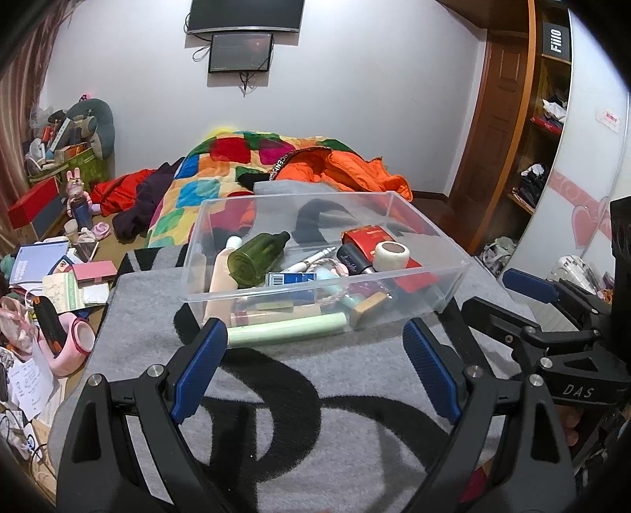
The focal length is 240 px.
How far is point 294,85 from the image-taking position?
1.40m

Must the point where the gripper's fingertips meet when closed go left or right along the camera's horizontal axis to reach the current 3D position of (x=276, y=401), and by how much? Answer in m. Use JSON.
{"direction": "left", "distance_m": 0.029}

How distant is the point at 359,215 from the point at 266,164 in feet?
1.95

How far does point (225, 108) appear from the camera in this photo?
4.513 ft

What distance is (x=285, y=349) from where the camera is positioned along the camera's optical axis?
0.20 metres

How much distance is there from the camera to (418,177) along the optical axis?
7.178 feet

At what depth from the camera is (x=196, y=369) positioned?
0.07m

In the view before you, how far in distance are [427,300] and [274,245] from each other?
0.574ft

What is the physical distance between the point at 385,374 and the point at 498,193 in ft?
4.77

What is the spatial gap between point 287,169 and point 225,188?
0.677 ft

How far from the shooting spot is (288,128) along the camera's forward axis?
1603 mm

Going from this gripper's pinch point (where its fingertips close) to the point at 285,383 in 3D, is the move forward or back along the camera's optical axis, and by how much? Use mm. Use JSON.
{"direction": "forward", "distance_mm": 41}

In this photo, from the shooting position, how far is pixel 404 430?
140mm

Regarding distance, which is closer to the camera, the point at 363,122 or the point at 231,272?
the point at 231,272

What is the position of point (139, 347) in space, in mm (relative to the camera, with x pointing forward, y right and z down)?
(171, -165, 87)

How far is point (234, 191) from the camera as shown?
2.157 ft

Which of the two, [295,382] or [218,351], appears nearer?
[218,351]

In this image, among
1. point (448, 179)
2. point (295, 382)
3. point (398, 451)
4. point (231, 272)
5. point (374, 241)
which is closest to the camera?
point (398, 451)

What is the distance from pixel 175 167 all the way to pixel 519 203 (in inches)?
73.41

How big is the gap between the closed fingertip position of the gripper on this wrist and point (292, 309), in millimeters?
51

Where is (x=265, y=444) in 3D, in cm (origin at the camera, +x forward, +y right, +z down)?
(12.7, -3.5, 13.2)

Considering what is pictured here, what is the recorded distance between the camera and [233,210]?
277 millimetres

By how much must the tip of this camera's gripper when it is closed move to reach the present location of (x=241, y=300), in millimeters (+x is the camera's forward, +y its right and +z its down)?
(28, -51, -3)

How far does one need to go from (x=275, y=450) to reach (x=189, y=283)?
0.450 feet

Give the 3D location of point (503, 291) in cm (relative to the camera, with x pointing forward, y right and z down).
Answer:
(29.0, 29.2, 5.7)

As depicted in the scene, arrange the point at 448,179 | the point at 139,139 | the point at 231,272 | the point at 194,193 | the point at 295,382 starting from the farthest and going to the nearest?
the point at 448,179 → the point at 139,139 → the point at 194,193 → the point at 231,272 → the point at 295,382

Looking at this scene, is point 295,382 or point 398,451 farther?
point 295,382
